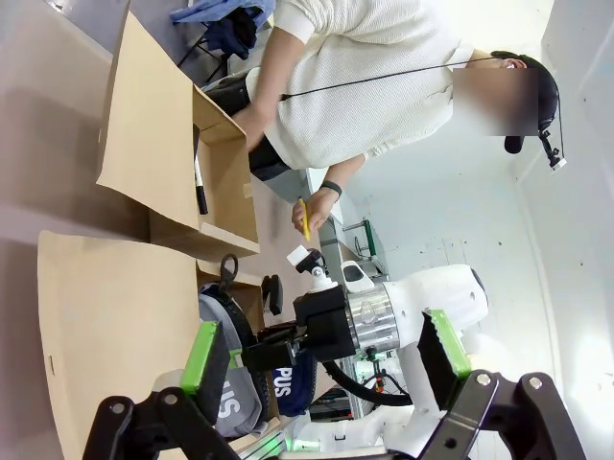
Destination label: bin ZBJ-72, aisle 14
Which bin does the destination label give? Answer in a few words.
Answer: Bin ZBJ-72
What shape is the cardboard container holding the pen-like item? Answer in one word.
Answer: Rectangular
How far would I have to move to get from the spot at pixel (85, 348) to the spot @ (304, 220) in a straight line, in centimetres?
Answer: A straight line from the spot at pixel (85, 348) to the spot @ (304, 220) would be 80 centimetres long.
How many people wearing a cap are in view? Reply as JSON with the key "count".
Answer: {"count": 1}
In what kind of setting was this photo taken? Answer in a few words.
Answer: An indoor robotics workspace
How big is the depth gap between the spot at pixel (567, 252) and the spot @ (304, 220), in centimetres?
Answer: Depth-wise, the spot at pixel (567, 252) exceeds the spot @ (304, 220) by 145 centimetres.
